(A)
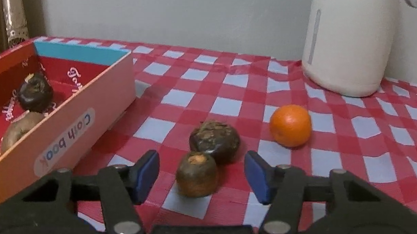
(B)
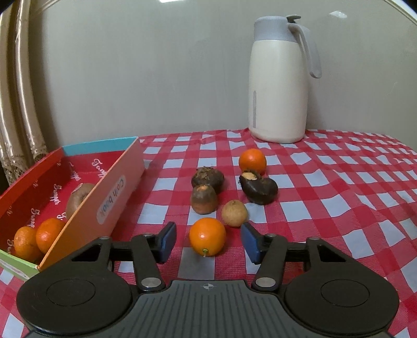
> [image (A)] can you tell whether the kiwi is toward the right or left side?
Left.
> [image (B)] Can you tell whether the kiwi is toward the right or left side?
Left.
